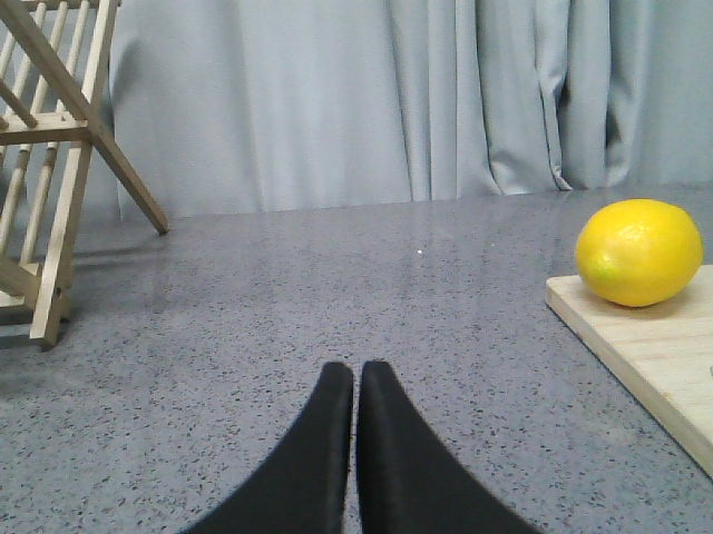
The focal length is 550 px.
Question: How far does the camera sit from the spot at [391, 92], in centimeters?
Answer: 67.0

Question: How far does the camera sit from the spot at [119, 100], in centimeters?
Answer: 64.4

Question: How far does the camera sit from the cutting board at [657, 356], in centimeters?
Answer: 29.0

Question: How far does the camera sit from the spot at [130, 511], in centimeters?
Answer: 23.5

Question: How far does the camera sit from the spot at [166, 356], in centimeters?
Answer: 36.2

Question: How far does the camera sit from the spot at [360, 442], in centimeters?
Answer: 10.1

